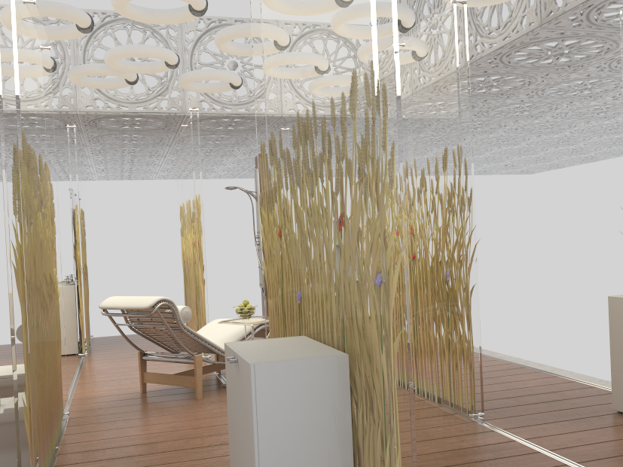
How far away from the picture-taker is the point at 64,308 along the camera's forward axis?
7.65 meters

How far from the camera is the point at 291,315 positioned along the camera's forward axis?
3188 millimetres

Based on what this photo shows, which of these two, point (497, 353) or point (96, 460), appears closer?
point (96, 460)

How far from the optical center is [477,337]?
4.11 meters

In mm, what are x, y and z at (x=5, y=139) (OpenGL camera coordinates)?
(-1357, 415, -3004)

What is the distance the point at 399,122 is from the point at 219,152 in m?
9.62

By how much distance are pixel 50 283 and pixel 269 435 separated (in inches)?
85.1

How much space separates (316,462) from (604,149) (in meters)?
12.7

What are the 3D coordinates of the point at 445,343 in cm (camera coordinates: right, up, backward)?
(88, -72, -436)

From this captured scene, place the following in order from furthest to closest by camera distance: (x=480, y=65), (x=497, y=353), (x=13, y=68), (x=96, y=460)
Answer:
(x=497, y=353)
(x=480, y=65)
(x=96, y=460)
(x=13, y=68)

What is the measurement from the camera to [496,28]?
604cm

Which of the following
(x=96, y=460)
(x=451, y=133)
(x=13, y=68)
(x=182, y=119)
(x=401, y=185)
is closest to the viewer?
(x=401, y=185)

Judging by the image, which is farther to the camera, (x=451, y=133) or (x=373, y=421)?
(x=451, y=133)

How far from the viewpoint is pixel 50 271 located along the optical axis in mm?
3908

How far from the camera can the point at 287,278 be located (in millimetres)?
3245

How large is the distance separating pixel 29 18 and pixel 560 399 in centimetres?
400

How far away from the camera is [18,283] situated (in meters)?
2.97

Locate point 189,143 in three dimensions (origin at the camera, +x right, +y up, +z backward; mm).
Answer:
(-1287, 949, -7111)

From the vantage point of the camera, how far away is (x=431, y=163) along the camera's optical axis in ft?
14.7

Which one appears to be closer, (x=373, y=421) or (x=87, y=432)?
(x=373, y=421)

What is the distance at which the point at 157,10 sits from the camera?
18.0 ft

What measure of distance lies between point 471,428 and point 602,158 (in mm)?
12703

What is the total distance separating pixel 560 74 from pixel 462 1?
10.9 ft
